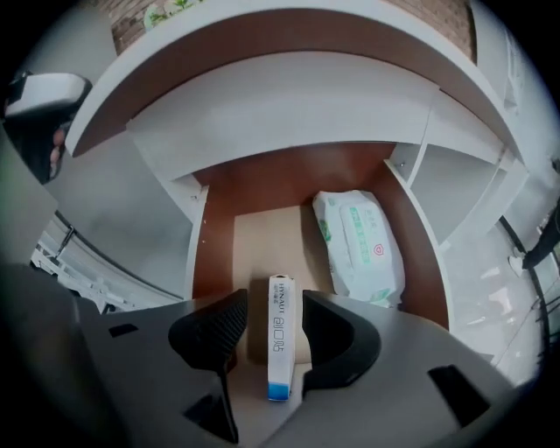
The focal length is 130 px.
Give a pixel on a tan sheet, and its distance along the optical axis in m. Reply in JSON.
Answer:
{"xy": [267, 246], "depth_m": 0.211}

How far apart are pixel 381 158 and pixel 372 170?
2.2 cm

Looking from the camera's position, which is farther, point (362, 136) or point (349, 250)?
point (349, 250)

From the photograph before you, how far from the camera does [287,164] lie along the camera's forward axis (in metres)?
0.155

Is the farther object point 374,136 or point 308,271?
point 308,271

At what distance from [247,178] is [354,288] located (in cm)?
19.4

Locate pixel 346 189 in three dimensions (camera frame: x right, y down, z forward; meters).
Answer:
(0.108, -0.056, 0.196)

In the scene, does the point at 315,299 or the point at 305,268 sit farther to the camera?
the point at 305,268

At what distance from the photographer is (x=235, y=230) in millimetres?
230

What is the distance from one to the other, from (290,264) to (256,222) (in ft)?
0.296

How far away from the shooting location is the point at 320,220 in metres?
0.176

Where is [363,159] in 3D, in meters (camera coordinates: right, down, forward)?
(0.114, -0.088, 0.151)

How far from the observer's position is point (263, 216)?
0.748 feet

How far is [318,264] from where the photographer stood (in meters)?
0.186

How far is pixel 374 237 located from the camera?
6.35 inches

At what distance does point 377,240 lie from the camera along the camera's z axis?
16.0cm

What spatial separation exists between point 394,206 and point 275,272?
0.205 metres

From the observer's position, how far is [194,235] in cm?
14.3

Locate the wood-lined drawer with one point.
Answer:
(419, 236)
